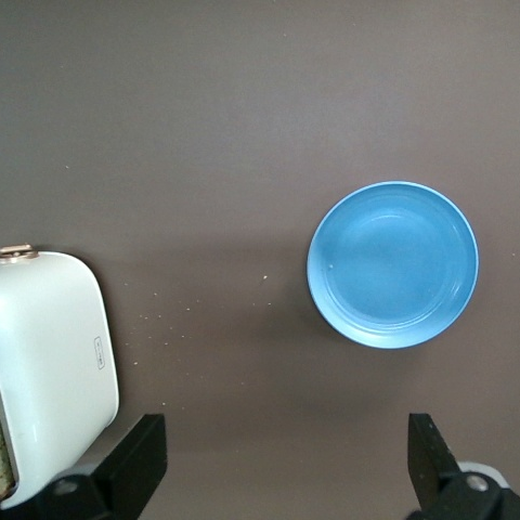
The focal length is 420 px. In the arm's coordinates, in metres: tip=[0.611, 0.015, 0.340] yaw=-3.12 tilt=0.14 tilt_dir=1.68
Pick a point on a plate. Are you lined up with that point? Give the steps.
Plate: at (393, 264)
Going straight down, the gripper lands at: (301, 250)
Error right in the picture ≈ 0.110 m
Error up in the picture ≈ -0.020 m
Picture right, in the arm's axes = (cos(yaw), sin(yaw)) = (cos(-3.12), sin(-3.12)) = (-1.000, -0.022)
Picture up, in the arm's axes = (-sin(yaw), cos(yaw)) = (0.022, -1.000)
Move = error right × picture right + error up × picture up = 0.110 × (-1.000, -0.022) + (-0.020) × (0.022, -1.000) = (-0.110, 0.018) m
Goal = tip + move = (0.611, 0.015) + (-0.110, 0.018) = (0.501, 0.033) m
Distance to move = √((-0.110)² + 0.018²) = 0.111 m
Lined up (within 0.02 m)? 0.111 ≥ 0.02, so no
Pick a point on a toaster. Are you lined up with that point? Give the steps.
Toaster: at (35, 314)
Going straight down, the gripper lands at: (301, 250)
Error right in the picture ≈ -0.243 m
Error up in the picture ≈ -0.029 m
Picture right, in the arm's axes = (cos(yaw), sin(yaw)) = (cos(-3.12), sin(-3.12)) = (-1.000, -0.022)
Picture up, in the arm's axes = (-sin(yaw), cos(yaw)) = (0.022, -1.000)
Move = error right × picture right + error up × picture up = -0.243 × (-1.000, -0.022) + (-0.029) × (0.022, -1.000) = (0.242, 0.034) m
Goal = tip + move = (0.611, 0.015) + (0.242, 0.034) = (0.853, 0.049) m
Distance to move = √(0.242² + 0.034²) = 0.244 m
Lined up (within 0.02 m)? 0.244 ≥ 0.02, so no
